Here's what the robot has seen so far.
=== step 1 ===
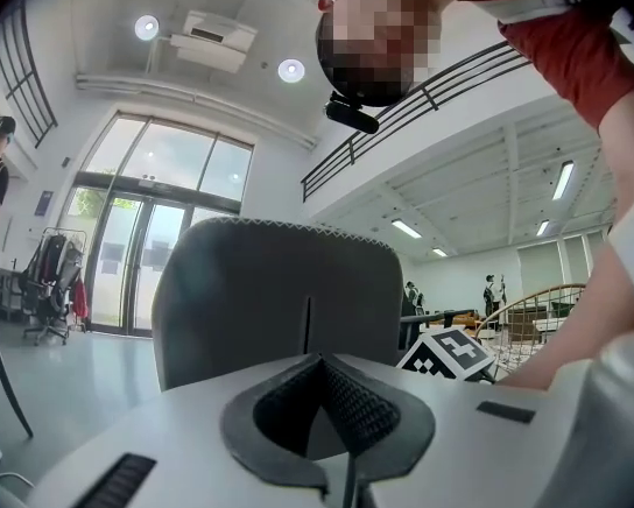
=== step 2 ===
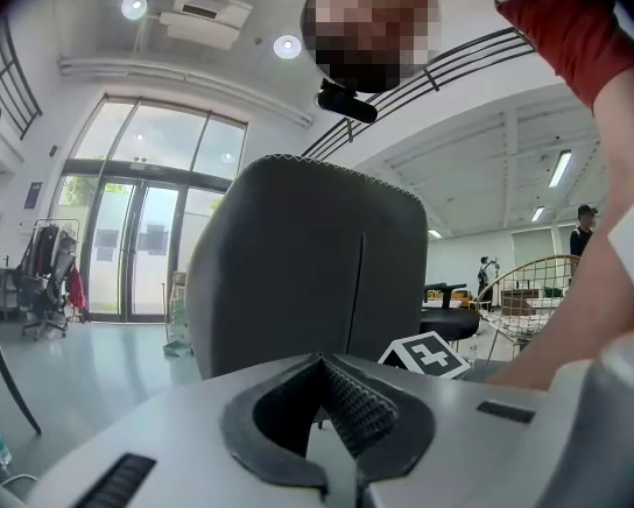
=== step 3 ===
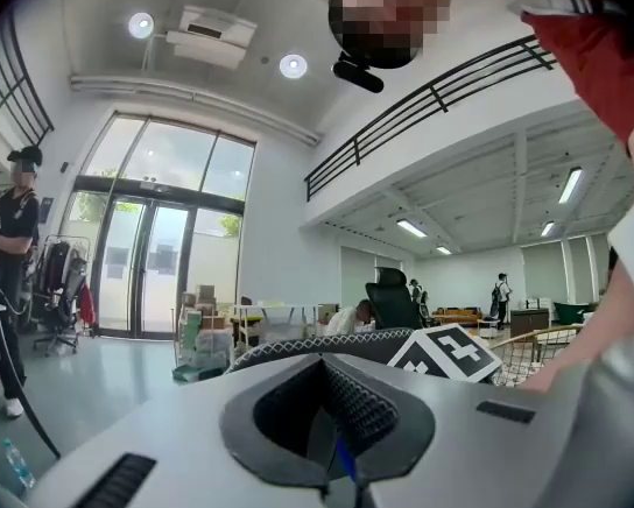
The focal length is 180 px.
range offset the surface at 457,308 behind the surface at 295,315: 1.66 metres
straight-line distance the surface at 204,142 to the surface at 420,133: 4.03 metres
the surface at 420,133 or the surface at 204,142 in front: the surface at 420,133
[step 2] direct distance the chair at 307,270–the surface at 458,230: 6.85 metres
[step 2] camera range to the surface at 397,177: 2.76 metres
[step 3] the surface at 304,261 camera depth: 3.75 metres
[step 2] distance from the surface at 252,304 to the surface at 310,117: 4.99 metres
